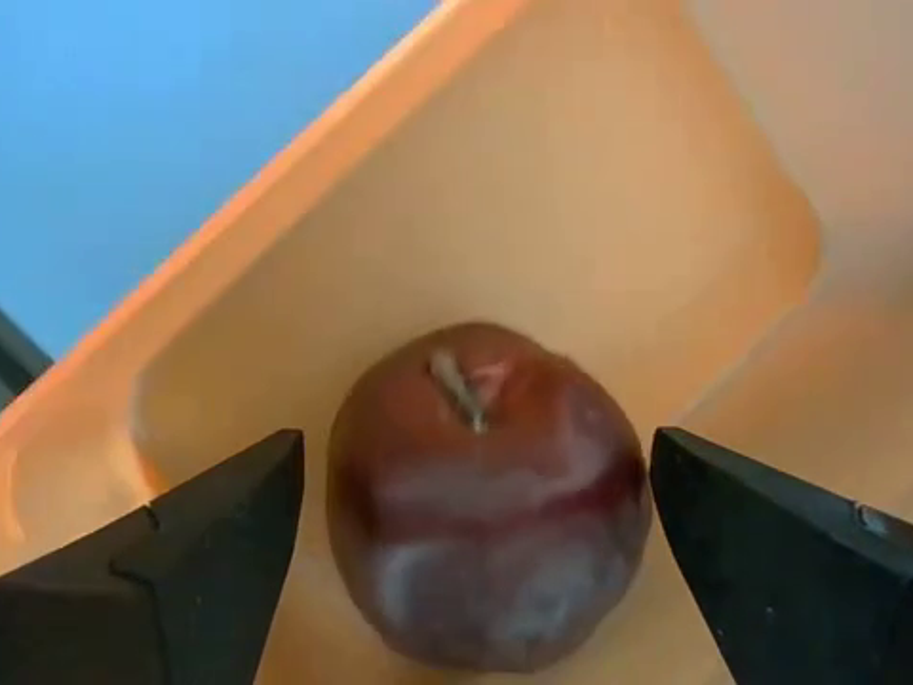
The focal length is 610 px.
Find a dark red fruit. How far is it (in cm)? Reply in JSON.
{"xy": [491, 505], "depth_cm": 9.7}
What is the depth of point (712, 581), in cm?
8.6
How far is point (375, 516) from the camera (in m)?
0.101
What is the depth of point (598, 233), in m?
0.161
